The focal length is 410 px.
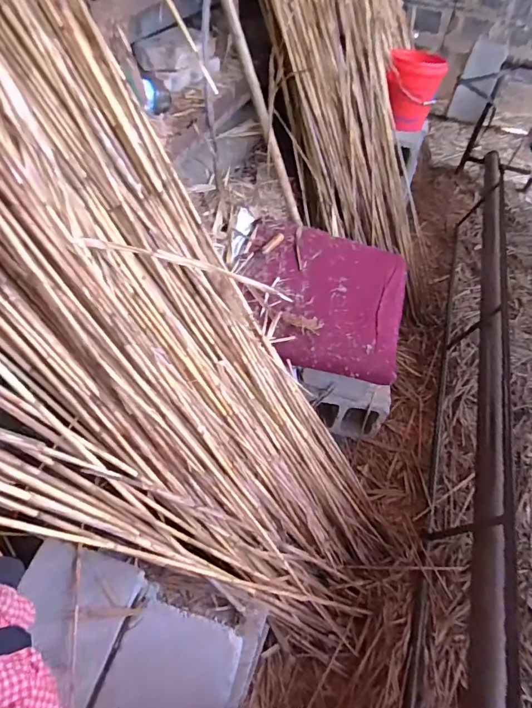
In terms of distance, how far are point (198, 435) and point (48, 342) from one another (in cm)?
30.0

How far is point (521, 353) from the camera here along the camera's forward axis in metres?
2.14

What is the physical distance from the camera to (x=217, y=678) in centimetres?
66.3

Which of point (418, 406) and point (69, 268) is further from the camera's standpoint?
point (418, 406)

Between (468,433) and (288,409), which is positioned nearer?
(288,409)

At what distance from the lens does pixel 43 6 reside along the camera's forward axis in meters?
0.56

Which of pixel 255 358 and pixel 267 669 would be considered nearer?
pixel 255 358

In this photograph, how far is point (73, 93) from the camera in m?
0.59

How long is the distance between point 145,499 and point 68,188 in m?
0.48

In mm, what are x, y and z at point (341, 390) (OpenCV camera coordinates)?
(227, 109, 1238)

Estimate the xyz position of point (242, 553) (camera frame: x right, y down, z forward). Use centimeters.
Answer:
(-5.1, 42.8, 89.1)

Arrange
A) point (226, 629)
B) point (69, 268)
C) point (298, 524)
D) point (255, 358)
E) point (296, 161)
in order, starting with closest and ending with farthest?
point (69, 268) → point (226, 629) → point (255, 358) → point (298, 524) → point (296, 161)

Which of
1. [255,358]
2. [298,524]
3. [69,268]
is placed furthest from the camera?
[298,524]

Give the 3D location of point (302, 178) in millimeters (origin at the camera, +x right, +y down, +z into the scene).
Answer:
(150, -724, 1705)

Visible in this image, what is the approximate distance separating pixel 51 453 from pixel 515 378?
6.717 ft

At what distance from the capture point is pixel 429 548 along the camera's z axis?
141.4cm

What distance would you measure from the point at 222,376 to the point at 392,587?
95.0 cm

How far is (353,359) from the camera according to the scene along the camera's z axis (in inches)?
41.75

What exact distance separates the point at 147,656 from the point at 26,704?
0.41 metres

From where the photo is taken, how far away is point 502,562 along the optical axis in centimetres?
112.2

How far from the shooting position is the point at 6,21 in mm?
526

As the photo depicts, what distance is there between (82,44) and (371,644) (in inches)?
60.81

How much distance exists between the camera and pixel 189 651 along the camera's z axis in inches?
26.68
